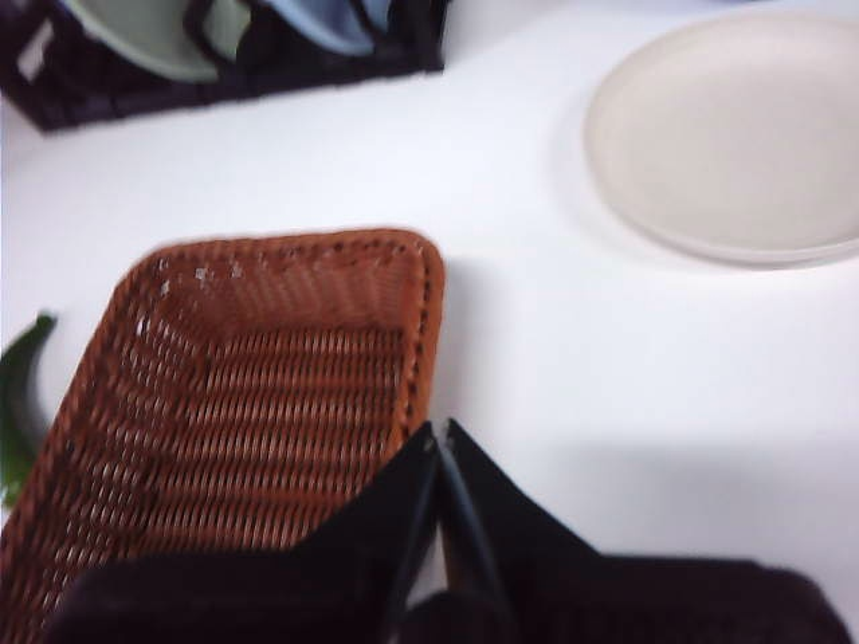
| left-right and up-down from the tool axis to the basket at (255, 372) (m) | 0.111 to the left and 0.090 down |
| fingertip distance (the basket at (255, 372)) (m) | 0.259 |
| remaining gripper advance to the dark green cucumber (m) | 0.218 |
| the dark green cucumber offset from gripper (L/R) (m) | 0.265 to the left |
